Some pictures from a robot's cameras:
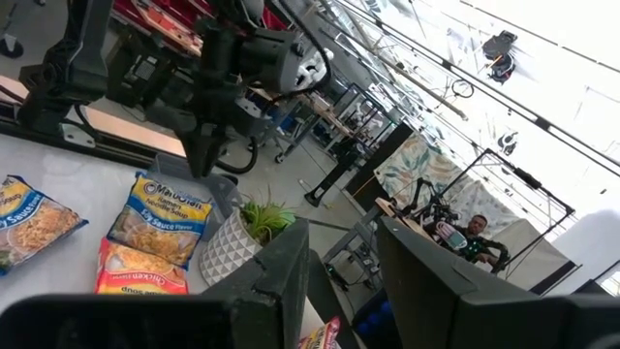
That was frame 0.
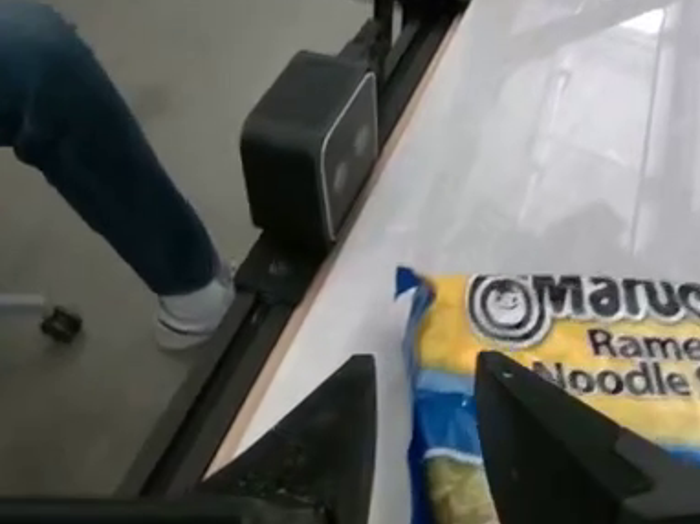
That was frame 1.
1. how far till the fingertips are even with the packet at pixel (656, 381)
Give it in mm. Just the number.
26
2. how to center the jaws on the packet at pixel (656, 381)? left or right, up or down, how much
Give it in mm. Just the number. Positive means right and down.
(58, 17)
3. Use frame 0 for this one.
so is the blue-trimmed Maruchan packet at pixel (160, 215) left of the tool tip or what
yes
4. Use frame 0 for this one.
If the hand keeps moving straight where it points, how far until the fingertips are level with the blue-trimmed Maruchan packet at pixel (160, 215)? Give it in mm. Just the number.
327
